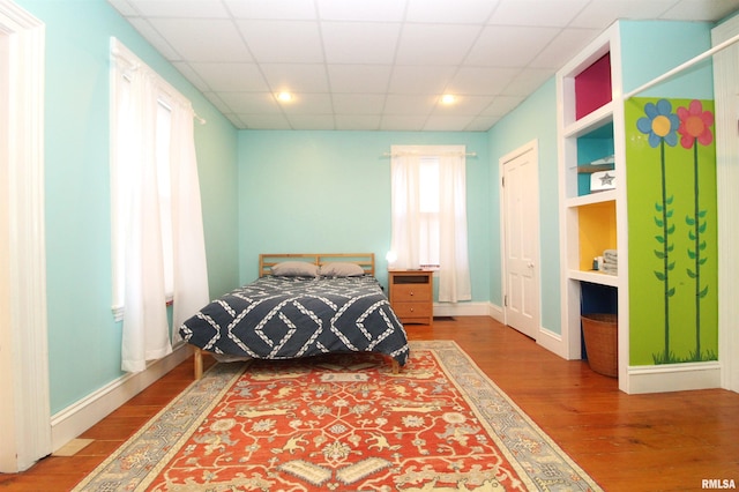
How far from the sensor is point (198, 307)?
2.81 metres

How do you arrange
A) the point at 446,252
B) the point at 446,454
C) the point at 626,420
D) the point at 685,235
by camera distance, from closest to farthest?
the point at 446,454
the point at 626,420
the point at 685,235
the point at 446,252

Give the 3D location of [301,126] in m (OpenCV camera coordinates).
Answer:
(-0.90, -1.59, 4.39)

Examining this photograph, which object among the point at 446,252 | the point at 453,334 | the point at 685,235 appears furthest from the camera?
the point at 446,252

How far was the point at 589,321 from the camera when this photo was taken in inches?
105

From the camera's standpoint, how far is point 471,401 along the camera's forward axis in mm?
2164

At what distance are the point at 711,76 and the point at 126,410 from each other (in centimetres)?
461

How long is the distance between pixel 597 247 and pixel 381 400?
2304 mm

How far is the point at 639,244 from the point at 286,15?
287 centimetres

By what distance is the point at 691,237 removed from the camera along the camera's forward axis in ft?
7.61

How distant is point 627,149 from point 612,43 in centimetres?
81

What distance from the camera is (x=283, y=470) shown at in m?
1.51

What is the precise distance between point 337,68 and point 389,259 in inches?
94.5

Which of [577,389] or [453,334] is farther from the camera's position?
[453,334]

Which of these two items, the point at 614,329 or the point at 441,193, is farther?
the point at 441,193

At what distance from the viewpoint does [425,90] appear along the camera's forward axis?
11.1ft

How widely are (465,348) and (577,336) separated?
0.98 meters

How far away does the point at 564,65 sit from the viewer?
292 cm

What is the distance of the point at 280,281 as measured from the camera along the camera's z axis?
3771mm

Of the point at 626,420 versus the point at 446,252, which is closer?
the point at 626,420

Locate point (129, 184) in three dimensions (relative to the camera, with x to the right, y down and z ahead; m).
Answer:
(-1.59, -0.41, 2.19)

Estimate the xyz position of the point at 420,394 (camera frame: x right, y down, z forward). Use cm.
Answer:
(35, 102, 227)

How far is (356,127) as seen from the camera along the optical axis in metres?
4.46
